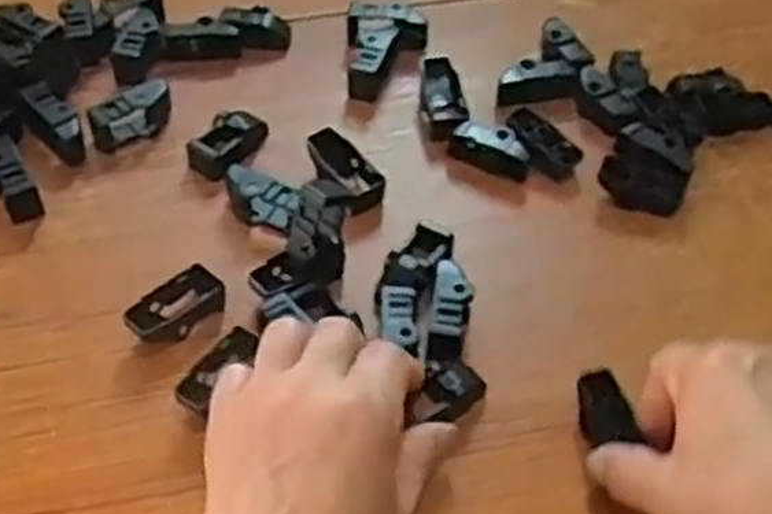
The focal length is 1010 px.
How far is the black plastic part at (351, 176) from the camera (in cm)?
54.9
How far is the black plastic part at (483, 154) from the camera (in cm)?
56.0
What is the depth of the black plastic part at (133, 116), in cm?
56.9
